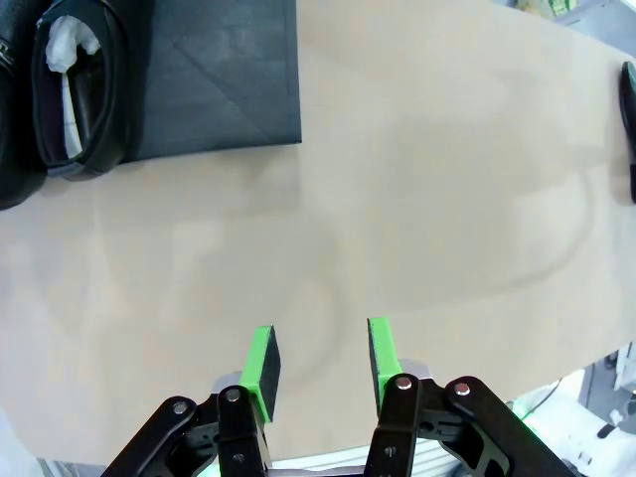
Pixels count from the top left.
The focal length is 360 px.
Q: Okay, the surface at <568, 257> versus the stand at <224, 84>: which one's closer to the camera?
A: The stand at <224, 84>.
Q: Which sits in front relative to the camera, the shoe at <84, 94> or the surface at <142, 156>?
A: The shoe at <84, 94>.
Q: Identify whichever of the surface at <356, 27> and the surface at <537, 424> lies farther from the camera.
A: The surface at <537, 424>.
